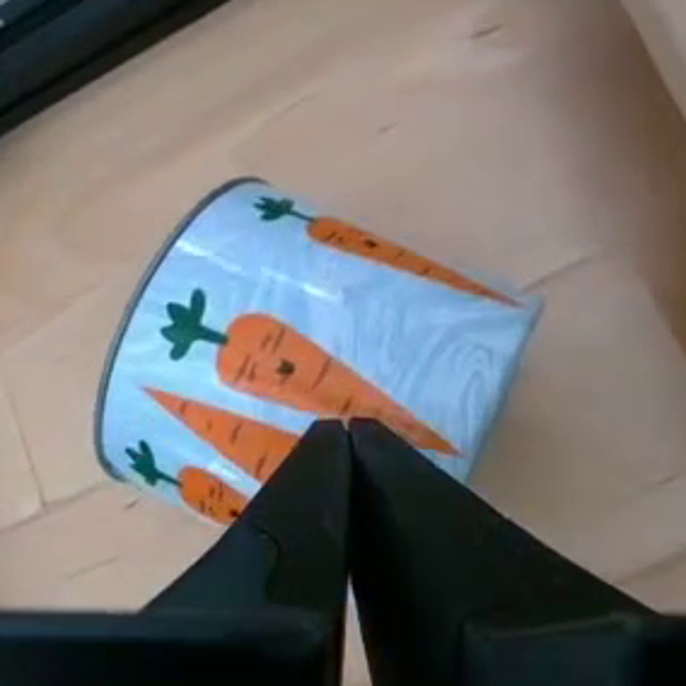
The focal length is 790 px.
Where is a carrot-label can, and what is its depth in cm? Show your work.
Location: (295, 324)
Edges: (129, 305), (478, 452)
Span in pixels = sqrt((478 - 129)^2 + (452 - 305)^2) = 379 px
Actual span ≈ 6.0 cm
Distance from the camera = focal length * actual span / span in pixels = 790 * 6.0 / 379 = 12.5 cm
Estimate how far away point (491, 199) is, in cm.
17.9
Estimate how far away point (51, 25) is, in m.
0.202
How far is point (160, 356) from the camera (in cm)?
12.7
